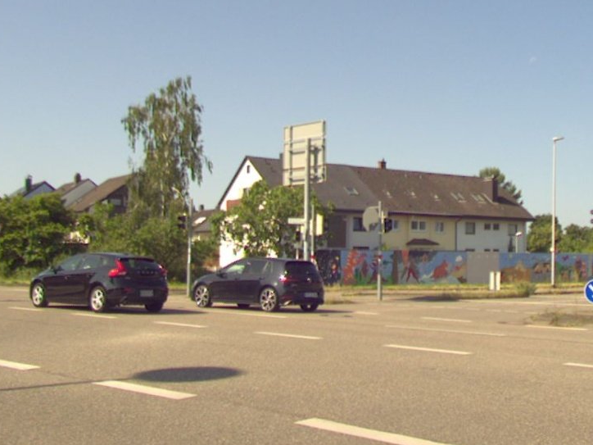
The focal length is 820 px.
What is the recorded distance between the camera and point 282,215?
4521 cm

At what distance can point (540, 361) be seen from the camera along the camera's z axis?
423 inches

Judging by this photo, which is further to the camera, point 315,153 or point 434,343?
point 315,153

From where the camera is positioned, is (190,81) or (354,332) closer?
(354,332)

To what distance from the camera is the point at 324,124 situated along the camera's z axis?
28.1 meters

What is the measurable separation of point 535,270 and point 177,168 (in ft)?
83.4

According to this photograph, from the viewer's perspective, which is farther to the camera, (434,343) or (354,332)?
(354,332)

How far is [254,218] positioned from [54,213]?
40.0 feet

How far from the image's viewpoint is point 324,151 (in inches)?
1108

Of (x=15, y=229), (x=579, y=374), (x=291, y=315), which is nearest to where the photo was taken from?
(x=579, y=374)

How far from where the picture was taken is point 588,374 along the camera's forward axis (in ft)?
30.7

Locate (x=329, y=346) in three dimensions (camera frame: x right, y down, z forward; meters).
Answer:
(0.52, 1.85, 12.53)

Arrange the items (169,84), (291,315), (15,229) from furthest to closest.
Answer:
(169,84) → (15,229) → (291,315)

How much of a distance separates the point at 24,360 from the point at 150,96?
42.8m

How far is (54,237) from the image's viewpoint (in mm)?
48512

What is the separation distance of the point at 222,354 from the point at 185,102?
42.6 metres

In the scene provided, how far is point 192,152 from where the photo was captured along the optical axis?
5593 cm

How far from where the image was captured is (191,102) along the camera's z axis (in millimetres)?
54543

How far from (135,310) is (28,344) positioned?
6189 millimetres

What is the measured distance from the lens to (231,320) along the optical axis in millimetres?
18553

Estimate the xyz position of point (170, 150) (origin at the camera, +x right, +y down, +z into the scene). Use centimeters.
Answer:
(-841, -471, 5546)

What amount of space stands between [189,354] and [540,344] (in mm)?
6217

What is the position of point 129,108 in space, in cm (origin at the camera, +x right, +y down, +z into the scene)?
(-1098, -730, 5447)
